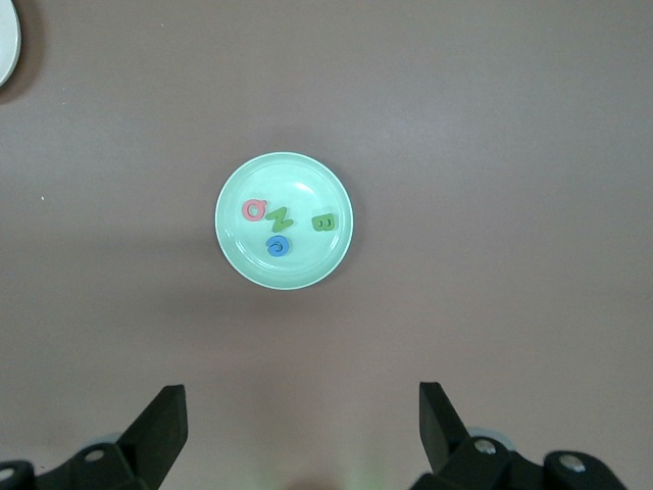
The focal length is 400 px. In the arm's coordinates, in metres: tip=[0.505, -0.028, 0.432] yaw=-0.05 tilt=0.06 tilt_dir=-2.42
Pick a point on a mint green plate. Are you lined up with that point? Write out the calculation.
Mint green plate: at (285, 221)
Where the gripper would land: (331, 241)
Offset right in the picture ≈ -0.069 m
Offset up in the picture ≈ 0.030 m
Picture right, in the arm's axes = (cos(yaw), sin(yaw)) = (cos(-0.05), sin(-0.05)) = (0.999, -0.050)
Picture up, in the arm's axes = (-sin(yaw), cos(yaw)) = (0.050, 0.999)
Move = offset right · picture right + offset up · picture up = -0.069 · (0.999, -0.050) + 0.030 · (0.050, 0.999) = (-0.067, 0.033) m
New position = tip + move = (0.505, -0.028) + (-0.067, 0.033) = (0.438, 0.005) m
Length of the move = √((-0.067)² + 0.033²) = 0.075 m
Lined up (within 0.02 m)? 0.075 ≥ 0.02, so no
